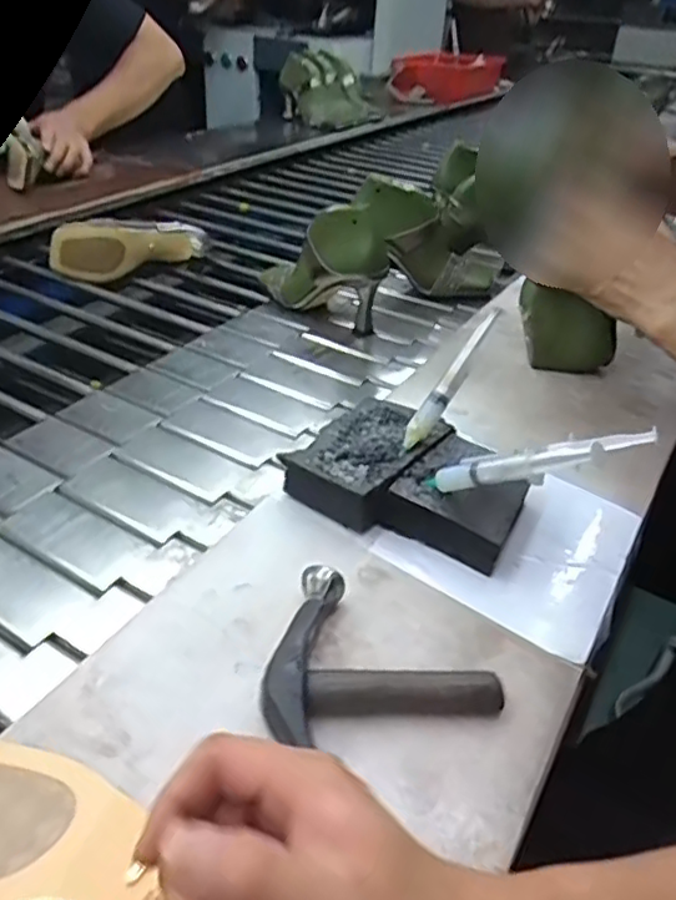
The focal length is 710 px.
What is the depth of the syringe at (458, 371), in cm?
55.0
